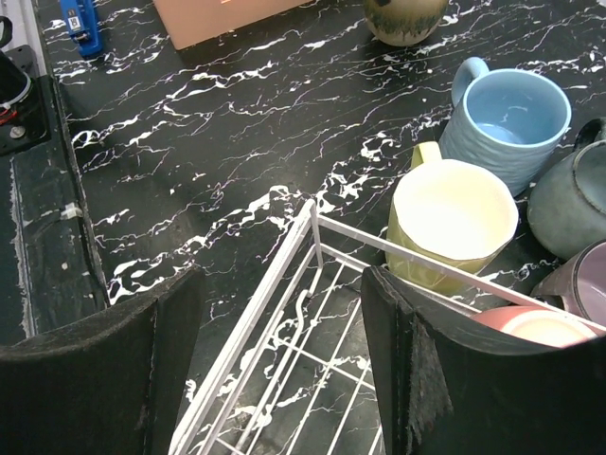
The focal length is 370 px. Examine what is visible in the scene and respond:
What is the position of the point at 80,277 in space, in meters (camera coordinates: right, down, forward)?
(-0.236, 0.049, 0.391)

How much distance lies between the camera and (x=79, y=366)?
0.071 meters

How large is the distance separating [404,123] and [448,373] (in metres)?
0.397

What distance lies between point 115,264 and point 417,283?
303 mm

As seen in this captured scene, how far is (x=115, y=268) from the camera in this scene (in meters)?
0.389

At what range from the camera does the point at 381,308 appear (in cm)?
11.8

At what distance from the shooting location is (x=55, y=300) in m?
0.382

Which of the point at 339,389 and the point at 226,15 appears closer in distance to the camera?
the point at 339,389

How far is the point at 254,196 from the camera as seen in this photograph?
410 mm

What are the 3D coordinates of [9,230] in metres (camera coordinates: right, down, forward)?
(-0.335, 0.000, 0.420)

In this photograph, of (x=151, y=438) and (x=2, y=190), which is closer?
(x=151, y=438)

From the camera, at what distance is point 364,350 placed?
1.089 ft

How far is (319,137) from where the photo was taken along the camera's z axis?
43.5 cm

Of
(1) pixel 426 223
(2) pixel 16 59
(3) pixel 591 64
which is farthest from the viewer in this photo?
(2) pixel 16 59

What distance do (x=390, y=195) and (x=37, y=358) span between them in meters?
0.365

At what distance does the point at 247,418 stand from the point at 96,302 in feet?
0.639

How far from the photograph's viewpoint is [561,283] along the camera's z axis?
26.8cm

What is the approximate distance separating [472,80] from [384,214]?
0.527 feet

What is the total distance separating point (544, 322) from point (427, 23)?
38.2 centimetres

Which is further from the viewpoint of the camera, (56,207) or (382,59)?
(382,59)

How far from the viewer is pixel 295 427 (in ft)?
1.021

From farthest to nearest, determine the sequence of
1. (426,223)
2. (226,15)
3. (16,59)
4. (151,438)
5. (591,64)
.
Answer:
(16,59), (226,15), (591,64), (426,223), (151,438)

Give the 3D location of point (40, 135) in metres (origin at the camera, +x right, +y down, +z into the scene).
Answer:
(-0.340, -0.124, 0.476)
